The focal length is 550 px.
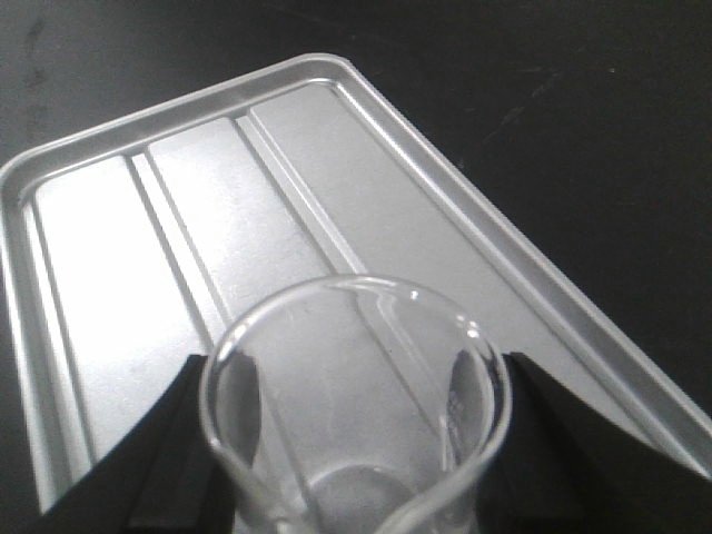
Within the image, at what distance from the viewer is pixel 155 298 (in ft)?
0.63

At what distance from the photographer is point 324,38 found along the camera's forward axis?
29.6 cm

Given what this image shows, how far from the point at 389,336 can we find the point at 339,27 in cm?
18.8

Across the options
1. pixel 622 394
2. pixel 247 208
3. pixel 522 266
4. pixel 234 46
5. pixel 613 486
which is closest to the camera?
pixel 613 486

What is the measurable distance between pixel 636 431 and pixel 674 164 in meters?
0.12

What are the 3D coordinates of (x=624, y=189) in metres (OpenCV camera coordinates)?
(0.104, -0.023, 0.216)

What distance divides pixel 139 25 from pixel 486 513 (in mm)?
314

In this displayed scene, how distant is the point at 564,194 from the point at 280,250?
112mm

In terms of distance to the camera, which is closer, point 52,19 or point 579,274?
point 579,274

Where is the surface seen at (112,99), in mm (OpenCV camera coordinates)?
(-115, -71, 265)

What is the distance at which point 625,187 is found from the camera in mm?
217

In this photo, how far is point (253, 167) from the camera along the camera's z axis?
234 millimetres

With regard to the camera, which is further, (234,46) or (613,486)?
(234,46)

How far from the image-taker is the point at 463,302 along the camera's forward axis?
18.7 cm

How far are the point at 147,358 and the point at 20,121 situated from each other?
0.488 feet

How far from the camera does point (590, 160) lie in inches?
8.95

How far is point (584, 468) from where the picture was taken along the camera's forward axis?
0.07 m

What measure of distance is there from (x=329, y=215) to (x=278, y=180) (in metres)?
0.03

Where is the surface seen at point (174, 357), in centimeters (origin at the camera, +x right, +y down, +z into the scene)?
(-5.8, 3.5, 17.7)

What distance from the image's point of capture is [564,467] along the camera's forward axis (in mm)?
78

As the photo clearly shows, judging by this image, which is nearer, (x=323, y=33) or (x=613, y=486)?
(x=613, y=486)

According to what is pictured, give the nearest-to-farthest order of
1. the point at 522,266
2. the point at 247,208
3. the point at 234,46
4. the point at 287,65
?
the point at 522,266
the point at 247,208
the point at 287,65
the point at 234,46

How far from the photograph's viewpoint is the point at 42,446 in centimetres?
16.0
